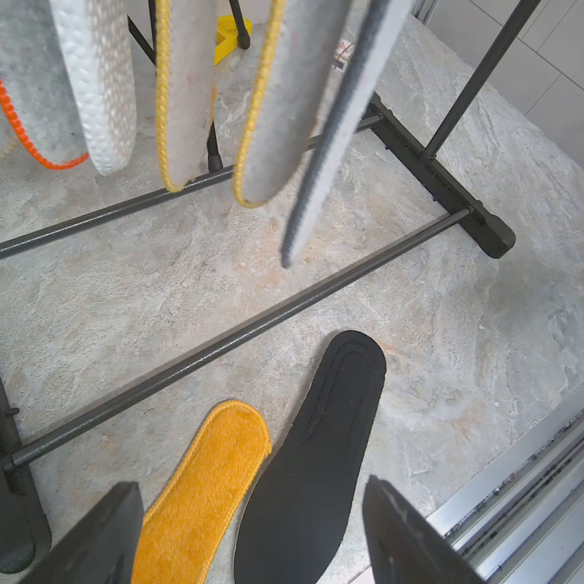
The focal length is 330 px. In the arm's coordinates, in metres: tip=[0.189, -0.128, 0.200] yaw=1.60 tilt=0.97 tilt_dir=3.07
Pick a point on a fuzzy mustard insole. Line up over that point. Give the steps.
Fuzzy mustard insole: pixel (191, 514)
Spot straight below the gripper: (219, 491)
Gap right in the image ≈ -0.020 m
Gap up in the image ≈ -0.014 m
Image right, in the arm's axes = (cos(yaw), sin(yaw)) = (cos(1.60), sin(1.60)) = (-0.029, 1.000)
Image up, in the arm's axes = (-sin(yaw), cos(yaw)) = (-1.000, -0.029)
Move = gap right × image right + gap up × image up = -0.020 × (-0.029, 1.000) + (-0.014) × (-1.000, -0.029) = (0.015, -0.020) m
Goal = tip + move = (0.189, -0.128) + (0.015, -0.020) = (0.204, -0.148) m
Distance to move = √(0.015² + (-0.020)²) = 0.025 m
Lined up before moving (within 0.02 m)? 0.025 ≥ 0.02, so no
